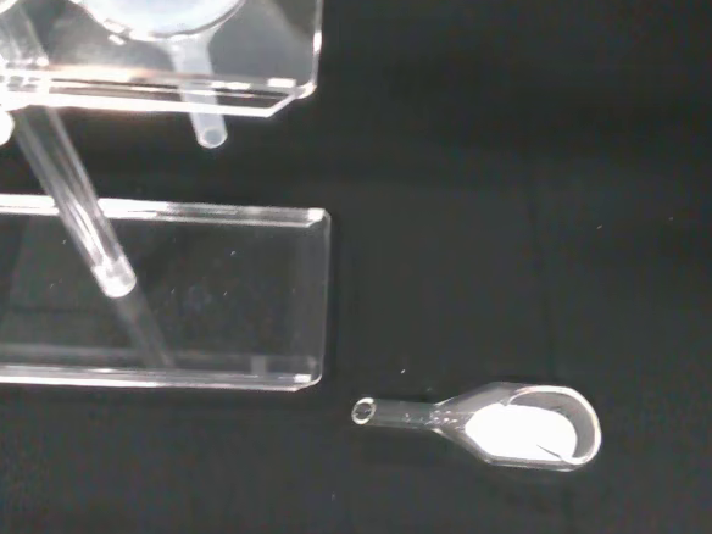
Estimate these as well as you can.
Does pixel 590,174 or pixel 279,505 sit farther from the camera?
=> pixel 590,174
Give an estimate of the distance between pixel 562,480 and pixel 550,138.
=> 194 mm
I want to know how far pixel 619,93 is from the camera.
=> 444 mm
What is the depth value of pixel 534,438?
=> 329 mm
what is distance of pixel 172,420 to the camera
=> 334 mm
